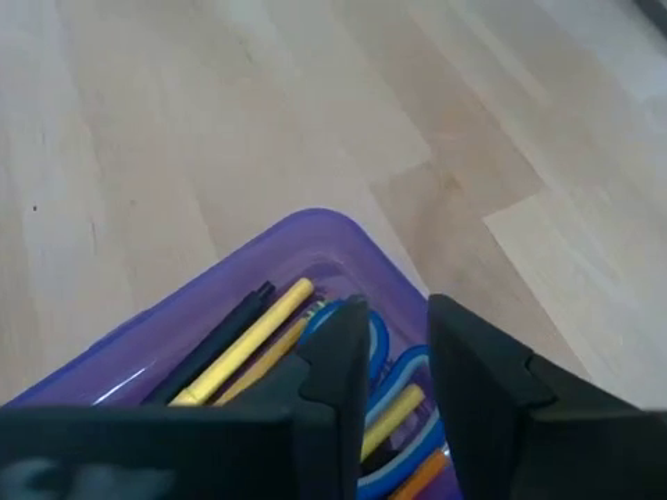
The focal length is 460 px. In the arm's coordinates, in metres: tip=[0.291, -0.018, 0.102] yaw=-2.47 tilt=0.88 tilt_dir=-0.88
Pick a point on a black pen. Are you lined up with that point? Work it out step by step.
Black pen: pixel (252, 306)
Going straight down, the gripper lands at: (390, 404)
Offset right in the picture ~ -0.064 m
Offset up in the picture ~ 0.048 m
Picture right, in the arm's axes = (cos(yaw), sin(yaw)) = (cos(-2.47), sin(-2.47)) = (-0.783, -0.622)
Picture up, in the arm's axes = (-sin(yaw), cos(yaw)) = (0.622, -0.783)
Move = offset right * picture right + offset up * picture up = -0.064 * (-0.783, -0.622) + 0.048 * (0.622, -0.783) = (0.080, 0.002) m
Goal = tip + move = (0.291, -0.018) + (0.080, 0.002) = (0.371, -0.016) m
Distance to move = sqrt(0.080**2 + 0.002**2) = 0.080 m
Lined up (within 0.02 m)? 0.080 >= 0.02, so no
